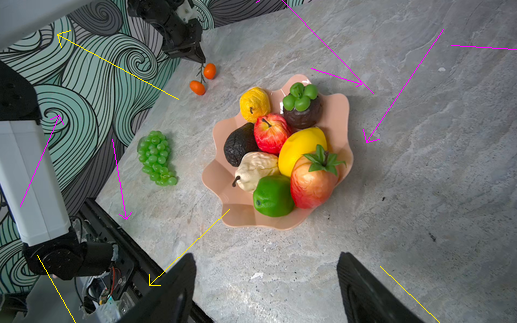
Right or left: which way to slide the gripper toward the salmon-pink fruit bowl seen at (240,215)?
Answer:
Left
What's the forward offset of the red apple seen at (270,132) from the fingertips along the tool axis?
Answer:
8.1 in
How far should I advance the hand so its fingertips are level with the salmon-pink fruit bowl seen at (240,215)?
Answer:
5.7 in
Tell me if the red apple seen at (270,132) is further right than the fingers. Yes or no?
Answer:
Yes
